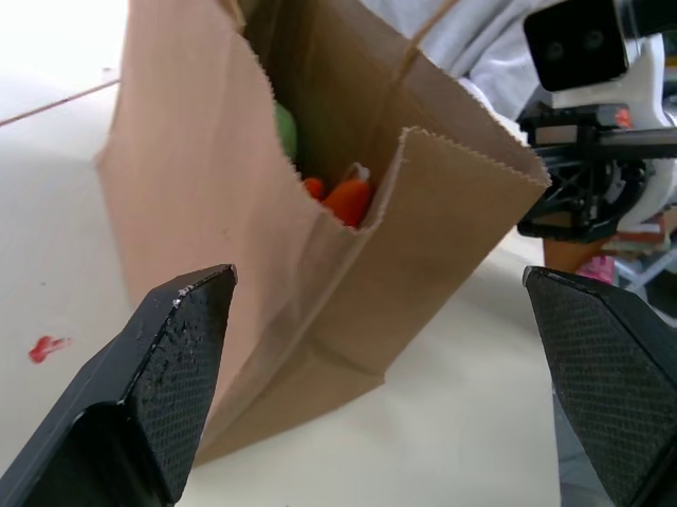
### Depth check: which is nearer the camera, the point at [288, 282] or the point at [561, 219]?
the point at [288, 282]

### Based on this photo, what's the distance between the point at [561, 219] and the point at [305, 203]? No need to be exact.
6 inches

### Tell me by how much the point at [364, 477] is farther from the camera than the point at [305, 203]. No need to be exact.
4 inches

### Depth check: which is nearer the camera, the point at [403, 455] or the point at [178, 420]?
the point at [178, 420]

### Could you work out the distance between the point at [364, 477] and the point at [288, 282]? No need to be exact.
5 inches

